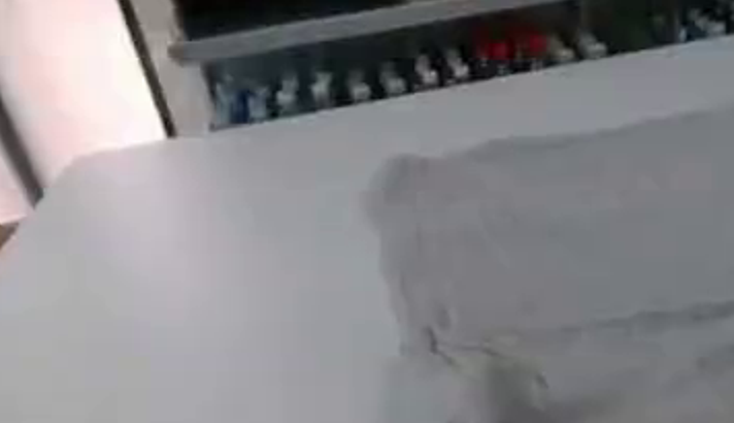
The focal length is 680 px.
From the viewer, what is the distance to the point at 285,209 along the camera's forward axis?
485 millimetres

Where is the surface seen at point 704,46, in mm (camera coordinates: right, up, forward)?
(326, 160, 639)

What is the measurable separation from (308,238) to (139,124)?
5.969 feet

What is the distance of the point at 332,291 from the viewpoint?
0.380 meters

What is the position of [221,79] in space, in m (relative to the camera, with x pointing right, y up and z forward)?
(-0.329, 0.301, 1.672)

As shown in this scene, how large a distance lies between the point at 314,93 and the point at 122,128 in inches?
36.42

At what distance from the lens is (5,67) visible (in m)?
2.035

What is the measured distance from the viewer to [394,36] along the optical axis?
1.598 m

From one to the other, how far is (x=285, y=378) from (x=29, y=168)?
2031 millimetres

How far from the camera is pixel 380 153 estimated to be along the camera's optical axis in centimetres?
54.5

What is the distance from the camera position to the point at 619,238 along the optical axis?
0.362m

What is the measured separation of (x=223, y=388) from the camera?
323mm

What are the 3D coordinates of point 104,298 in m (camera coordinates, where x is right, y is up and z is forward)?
(-0.155, -0.053, 0.423)

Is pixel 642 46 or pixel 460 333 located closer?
pixel 460 333

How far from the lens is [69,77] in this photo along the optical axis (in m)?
2.057

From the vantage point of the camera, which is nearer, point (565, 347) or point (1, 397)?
point (565, 347)

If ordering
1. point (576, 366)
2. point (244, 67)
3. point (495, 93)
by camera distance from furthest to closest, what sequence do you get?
point (244, 67) > point (495, 93) > point (576, 366)

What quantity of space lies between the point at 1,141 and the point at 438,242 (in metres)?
1.997

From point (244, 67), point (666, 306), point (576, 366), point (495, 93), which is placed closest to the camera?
point (576, 366)

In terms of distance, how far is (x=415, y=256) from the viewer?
382 millimetres

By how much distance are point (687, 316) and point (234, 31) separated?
1.212 m

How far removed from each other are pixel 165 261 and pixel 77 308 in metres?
0.059

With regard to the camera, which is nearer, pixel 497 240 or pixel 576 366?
pixel 576 366
